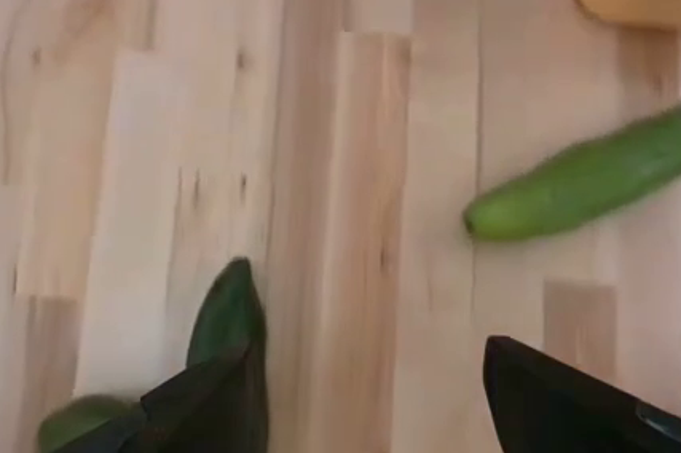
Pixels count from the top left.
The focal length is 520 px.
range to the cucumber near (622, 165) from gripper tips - 24 centimeters
